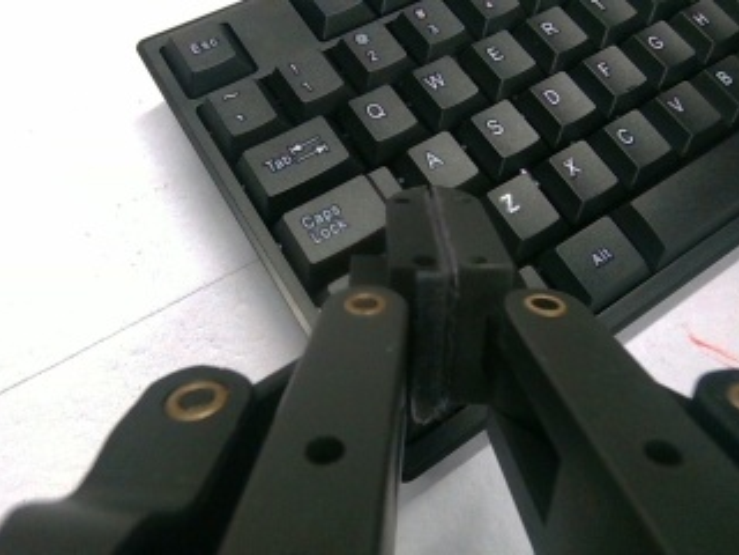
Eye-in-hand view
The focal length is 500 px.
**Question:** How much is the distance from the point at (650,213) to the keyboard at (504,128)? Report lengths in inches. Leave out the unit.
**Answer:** 1.6

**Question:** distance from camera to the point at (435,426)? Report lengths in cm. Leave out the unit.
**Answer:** 9.5

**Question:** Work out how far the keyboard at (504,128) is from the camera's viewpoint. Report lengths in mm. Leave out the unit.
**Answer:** 121

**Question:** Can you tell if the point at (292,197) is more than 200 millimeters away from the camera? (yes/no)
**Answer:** No

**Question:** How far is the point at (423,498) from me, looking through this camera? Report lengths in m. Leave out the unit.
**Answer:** 0.106

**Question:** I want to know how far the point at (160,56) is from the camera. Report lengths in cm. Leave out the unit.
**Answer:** 13.0

